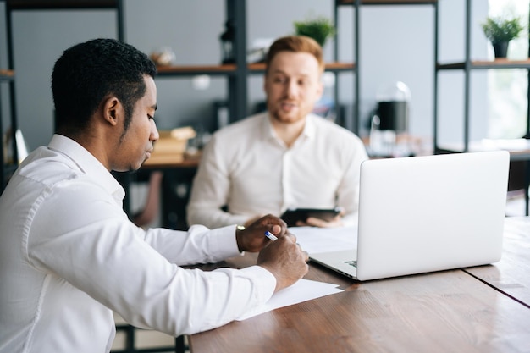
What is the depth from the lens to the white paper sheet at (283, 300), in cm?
127.3
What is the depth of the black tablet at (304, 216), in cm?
193.4
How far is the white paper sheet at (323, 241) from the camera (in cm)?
173.3
